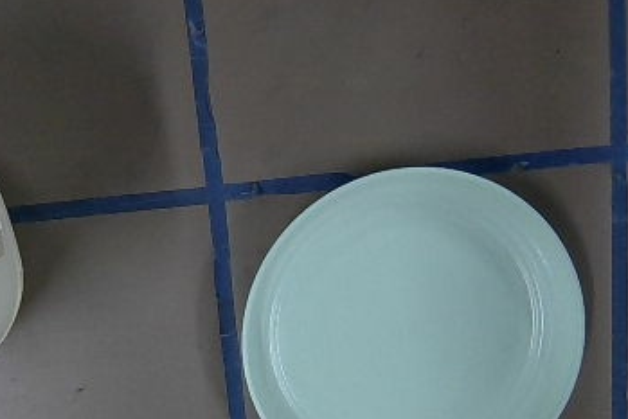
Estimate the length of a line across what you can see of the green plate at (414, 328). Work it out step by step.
True size: about 20.3 cm
Edges: (243, 335), (583, 335)
Size in the image = 583 - 243 = 340 px
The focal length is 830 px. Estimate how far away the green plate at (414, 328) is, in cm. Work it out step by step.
Distance from the camera = focal length * true size / size in the image = 830 * 20.3 / 340 = 49.6 cm
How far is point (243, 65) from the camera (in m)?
0.476
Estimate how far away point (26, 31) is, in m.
0.468
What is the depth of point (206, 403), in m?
0.516
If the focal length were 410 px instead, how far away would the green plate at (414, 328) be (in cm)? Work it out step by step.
Distance from the camera = focal length * true size / size in the image = 410 * 20.3 / 340 = 24.5 cm
